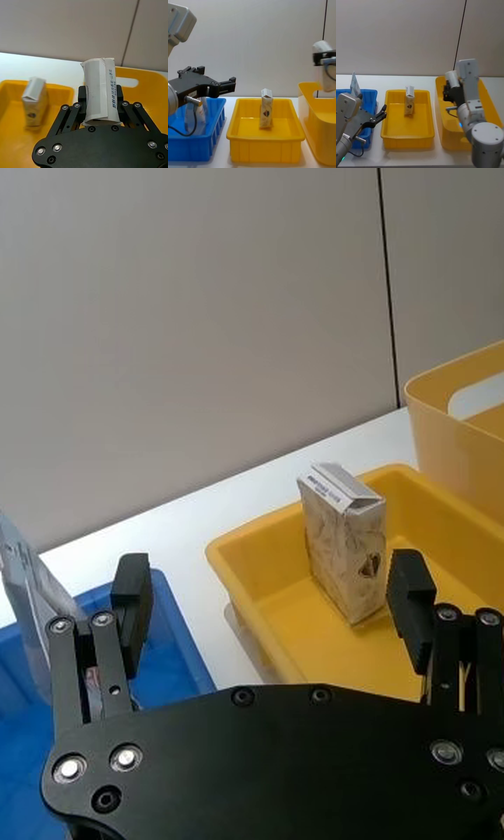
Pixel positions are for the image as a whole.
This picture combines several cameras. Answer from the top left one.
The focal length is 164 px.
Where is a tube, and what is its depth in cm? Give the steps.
Position in the image: (100, 90)
Opposite edges: (86, 92), (116, 90)
Size in pixels = sqrt((116 - 86)^2 + (92 - 90)^2) = 30 px
Real size ≈ 2.9 cm
Distance = focal length * real size / size in pixels = 164 * 2.9 / 30 = 15.9 cm
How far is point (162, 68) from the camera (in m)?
0.59
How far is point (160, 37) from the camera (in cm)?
51.3
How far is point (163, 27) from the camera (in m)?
0.49
